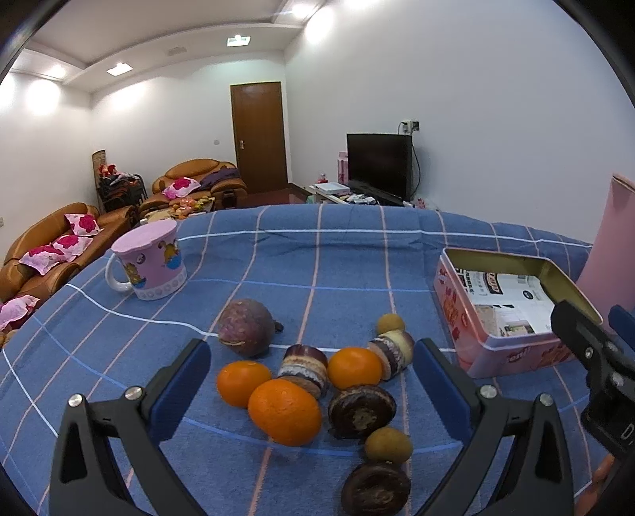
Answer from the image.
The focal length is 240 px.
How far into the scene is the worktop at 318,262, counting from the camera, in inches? 12.4 in
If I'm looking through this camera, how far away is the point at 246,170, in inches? 152.5 in
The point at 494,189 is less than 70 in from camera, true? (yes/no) yes
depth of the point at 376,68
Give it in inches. 55.2 in
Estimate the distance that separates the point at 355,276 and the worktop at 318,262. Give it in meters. 0.053 m
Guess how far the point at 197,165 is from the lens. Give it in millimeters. 3222 mm
